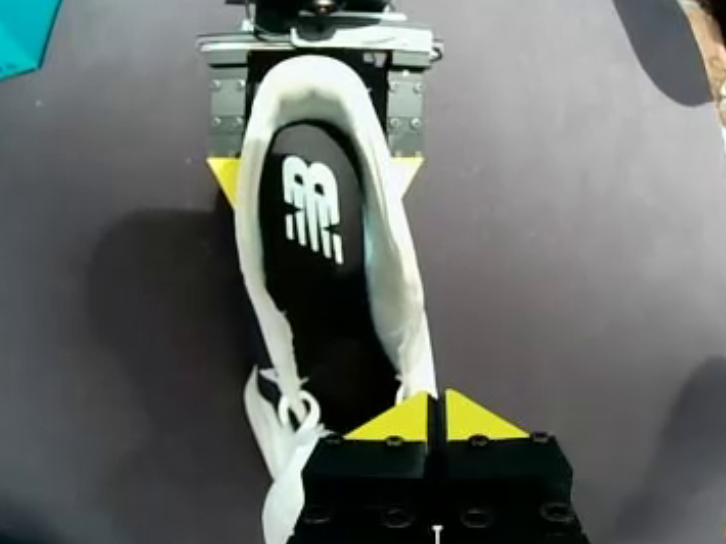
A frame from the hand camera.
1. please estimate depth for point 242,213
19 cm
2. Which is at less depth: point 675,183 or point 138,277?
point 138,277
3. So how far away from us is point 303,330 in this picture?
24 cm
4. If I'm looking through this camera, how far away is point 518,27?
29 cm
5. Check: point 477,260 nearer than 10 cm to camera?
no
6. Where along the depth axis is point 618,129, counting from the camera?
30 cm
